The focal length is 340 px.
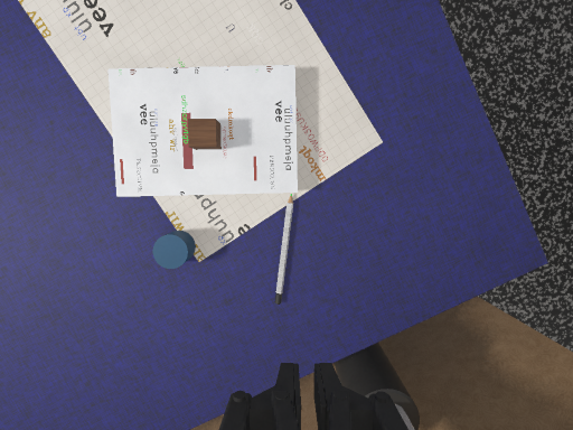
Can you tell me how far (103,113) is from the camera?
1.411 feet

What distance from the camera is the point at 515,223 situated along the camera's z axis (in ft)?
1.468

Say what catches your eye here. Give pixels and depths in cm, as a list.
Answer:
- pencil [284, 251]: 44.0 cm
- cylinder [174, 249]: 40.9 cm
- book [204, 93]: 40.5 cm
- cube [204, 134]: 38.0 cm

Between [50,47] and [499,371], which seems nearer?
[50,47]

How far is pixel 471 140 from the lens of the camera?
17.21 inches

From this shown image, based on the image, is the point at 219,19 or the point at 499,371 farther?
the point at 499,371

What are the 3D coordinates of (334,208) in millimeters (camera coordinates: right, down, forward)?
(61, -8, 444)

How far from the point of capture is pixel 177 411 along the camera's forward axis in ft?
1.534

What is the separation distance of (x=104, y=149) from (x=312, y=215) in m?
0.277

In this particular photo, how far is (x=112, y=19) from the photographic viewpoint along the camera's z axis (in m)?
0.420

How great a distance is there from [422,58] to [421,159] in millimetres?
124

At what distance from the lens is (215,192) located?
1.365ft

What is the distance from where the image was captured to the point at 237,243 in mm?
447

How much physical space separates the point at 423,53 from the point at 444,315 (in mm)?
563

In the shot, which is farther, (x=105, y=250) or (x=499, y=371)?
(x=499, y=371)

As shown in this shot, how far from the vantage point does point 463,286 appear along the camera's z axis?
455mm

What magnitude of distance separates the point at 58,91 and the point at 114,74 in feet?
0.283

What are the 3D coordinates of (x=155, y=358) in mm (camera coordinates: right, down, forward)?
(-176, 192, 460)
